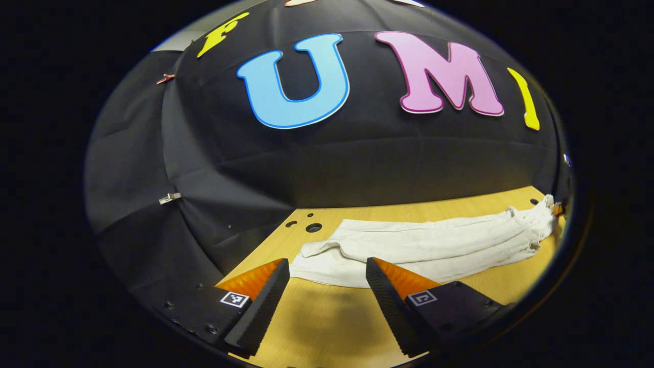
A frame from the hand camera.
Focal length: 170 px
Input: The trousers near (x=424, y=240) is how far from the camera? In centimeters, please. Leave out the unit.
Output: 30.6
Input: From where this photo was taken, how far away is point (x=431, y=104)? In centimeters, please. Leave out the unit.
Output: 28.8
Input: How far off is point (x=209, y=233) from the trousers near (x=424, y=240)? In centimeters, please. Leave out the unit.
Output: 76.5
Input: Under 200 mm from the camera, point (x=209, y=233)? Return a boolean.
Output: false
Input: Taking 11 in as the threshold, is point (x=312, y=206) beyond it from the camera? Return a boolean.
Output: true
